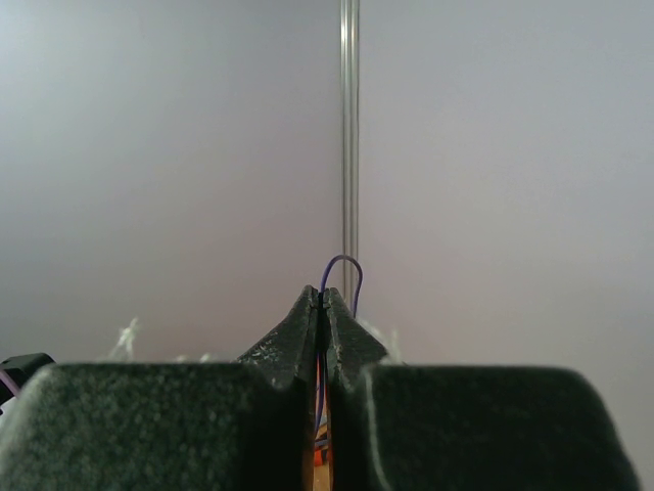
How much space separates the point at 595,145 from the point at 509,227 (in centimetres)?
18.1

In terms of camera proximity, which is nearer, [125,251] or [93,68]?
[93,68]

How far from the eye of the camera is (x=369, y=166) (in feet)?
3.22

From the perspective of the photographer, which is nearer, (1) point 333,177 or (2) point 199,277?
(2) point 199,277

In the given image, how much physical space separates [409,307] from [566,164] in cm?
49.5

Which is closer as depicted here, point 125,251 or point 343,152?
point 125,251

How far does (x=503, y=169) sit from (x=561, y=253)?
0.529 feet

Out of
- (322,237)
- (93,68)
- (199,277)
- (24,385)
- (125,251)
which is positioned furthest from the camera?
(322,237)

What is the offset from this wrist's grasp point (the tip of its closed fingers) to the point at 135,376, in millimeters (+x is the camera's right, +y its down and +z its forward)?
(-10, -8, -115)

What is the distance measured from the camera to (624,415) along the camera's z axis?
1.815ft

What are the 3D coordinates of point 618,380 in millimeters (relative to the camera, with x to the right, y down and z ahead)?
(413, 192, 551)

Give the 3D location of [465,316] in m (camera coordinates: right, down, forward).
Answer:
(0.282, 0.147, 0.790)

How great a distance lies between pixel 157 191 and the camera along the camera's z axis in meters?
0.83

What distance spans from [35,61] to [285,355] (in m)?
0.85

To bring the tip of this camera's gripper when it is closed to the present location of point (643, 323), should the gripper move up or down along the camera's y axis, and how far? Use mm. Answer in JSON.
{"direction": "down", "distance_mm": 85}

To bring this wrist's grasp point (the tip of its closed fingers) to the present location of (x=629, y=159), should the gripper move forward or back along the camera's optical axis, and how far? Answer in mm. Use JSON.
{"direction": "forward", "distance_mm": 338}

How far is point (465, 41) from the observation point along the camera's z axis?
2.197 feet

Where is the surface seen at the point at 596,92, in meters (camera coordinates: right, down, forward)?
(0.352, -0.194, 0.508)

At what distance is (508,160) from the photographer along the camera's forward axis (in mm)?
640

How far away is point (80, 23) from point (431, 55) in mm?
635

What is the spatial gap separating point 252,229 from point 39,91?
19.26 inches

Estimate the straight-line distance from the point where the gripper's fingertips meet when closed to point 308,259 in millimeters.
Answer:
927

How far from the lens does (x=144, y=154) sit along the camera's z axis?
803 mm

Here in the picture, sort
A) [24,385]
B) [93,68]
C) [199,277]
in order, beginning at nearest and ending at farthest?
[24,385]
[93,68]
[199,277]

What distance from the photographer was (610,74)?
0.49 m

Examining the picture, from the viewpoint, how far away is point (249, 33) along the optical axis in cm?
83.3

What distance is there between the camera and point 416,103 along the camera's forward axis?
0.80 meters
